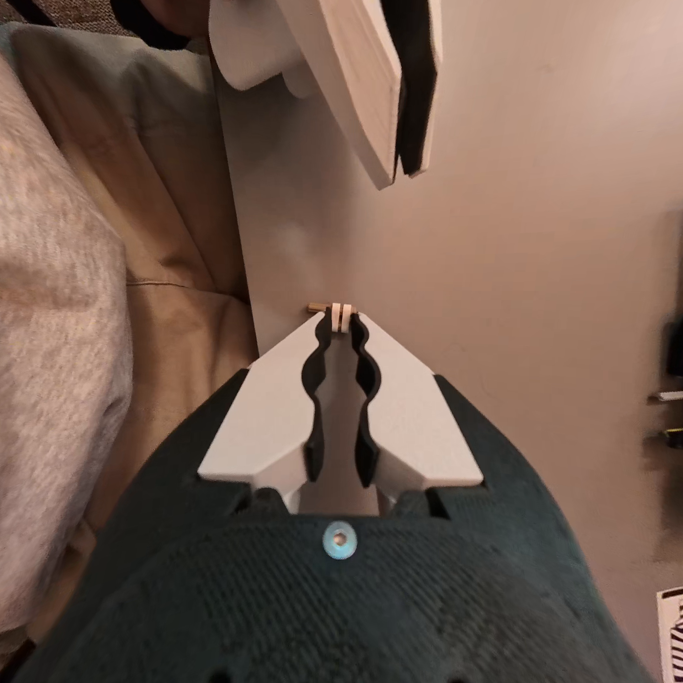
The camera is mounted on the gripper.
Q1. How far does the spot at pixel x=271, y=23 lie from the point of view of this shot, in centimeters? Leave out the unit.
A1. 8.0

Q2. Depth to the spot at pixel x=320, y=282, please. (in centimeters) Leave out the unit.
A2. 15.7

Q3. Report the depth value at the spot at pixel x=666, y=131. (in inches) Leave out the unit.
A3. 6.2

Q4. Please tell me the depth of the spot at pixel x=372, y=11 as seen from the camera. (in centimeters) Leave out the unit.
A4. 6.7

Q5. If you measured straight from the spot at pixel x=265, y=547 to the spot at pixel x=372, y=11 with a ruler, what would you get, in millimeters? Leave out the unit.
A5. 115

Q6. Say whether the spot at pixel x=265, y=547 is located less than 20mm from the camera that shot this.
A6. No

